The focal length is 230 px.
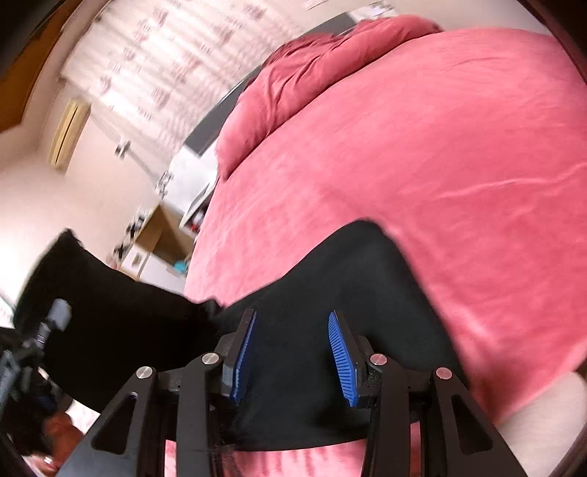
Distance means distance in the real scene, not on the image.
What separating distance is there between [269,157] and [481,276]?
29.82 inches

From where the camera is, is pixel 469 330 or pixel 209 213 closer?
pixel 469 330

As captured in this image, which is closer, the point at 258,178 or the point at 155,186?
the point at 258,178

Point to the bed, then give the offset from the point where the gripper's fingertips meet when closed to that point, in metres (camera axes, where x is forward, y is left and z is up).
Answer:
(422,147), offset (0.131, -0.189, 0.194)

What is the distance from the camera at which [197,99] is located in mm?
1451

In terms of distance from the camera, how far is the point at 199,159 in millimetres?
1741

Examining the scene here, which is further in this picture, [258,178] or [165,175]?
[165,175]

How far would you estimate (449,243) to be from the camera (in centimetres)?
18.1

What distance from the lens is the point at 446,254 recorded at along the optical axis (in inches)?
7.07

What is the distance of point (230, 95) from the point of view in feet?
4.732

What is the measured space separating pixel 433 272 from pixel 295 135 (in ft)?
2.234

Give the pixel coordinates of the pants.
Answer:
(330, 294)

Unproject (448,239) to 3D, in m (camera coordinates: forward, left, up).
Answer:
(0.184, -0.155, 0.016)

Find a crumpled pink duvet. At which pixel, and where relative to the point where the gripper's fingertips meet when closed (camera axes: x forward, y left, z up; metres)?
(312, 73), offset (0.737, -0.106, 0.957)

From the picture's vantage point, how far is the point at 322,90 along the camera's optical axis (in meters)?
0.906

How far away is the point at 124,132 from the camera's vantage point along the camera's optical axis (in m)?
1.480

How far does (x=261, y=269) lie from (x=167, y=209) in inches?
85.99

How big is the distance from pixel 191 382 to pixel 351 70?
1.281m

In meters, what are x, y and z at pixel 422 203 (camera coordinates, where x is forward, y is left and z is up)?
(0.224, -0.151, 0.060)

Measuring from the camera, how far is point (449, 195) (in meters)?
0.201
